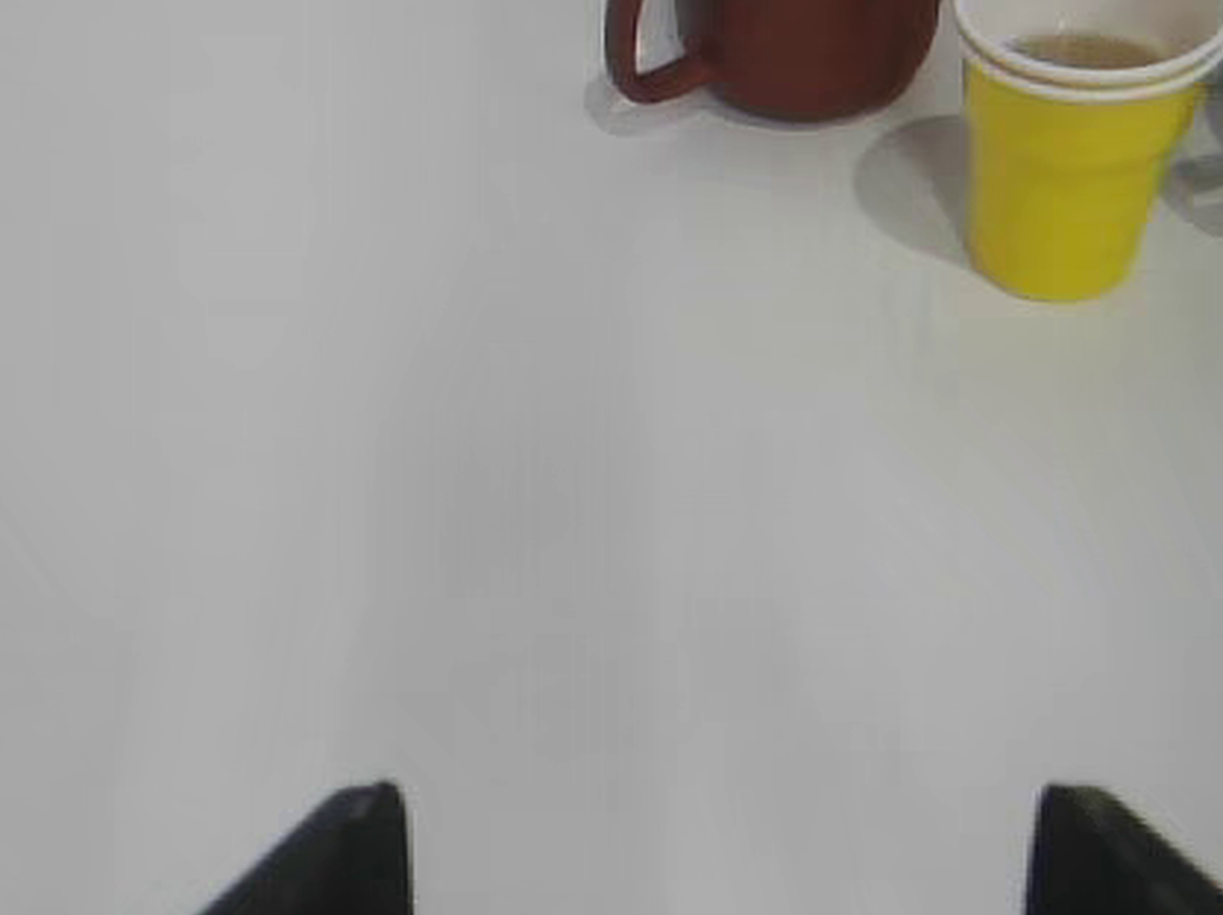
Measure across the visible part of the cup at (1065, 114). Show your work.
Physical span ≈ 5.7 cm
Edges: (970, 120), (1195, 106)
Apparent span = sqrt((1195 - 970)^2 + (120 - 106)^2) = 225 px
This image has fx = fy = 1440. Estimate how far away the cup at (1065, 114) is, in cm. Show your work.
Distance = focal length * physical span / apparent span = 1440 * 5.7 / 225 = 36.5 cm
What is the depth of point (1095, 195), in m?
0.390
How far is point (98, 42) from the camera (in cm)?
54.0
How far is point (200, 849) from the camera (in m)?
0.317
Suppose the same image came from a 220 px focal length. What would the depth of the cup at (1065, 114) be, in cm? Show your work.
Distance = focal length * physical span / apparent span = 220 * 5.7 / 225 = 5.6 cm
